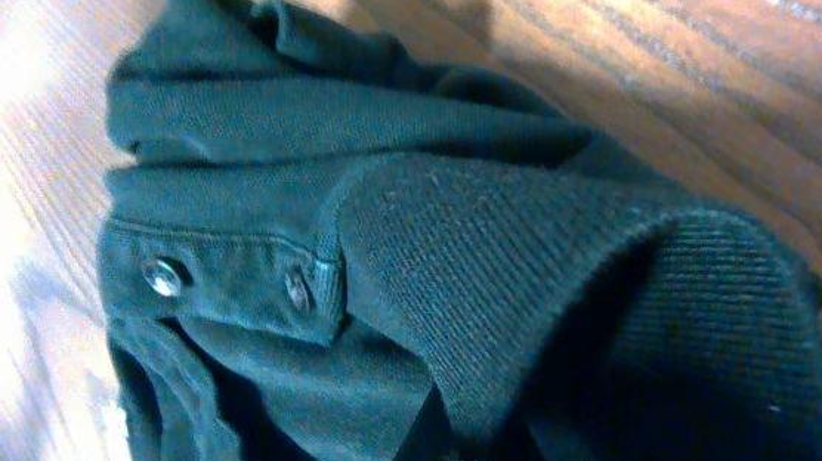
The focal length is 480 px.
<question>Can you confirm the garment at pixel column 399, row 256 lies to the right of the end effector?</question>
<answer>no</answer>
<question>What's the distance to the garment at pixel column 399, row 256 from the camera position?</question>
<answer>approximately 8.5 centimetres</answer>
<question>Check the wrist cam and decide if the hand goes up or down to aim at the garment at pixel column 399, row 256.</question>
<answer>up</answer>
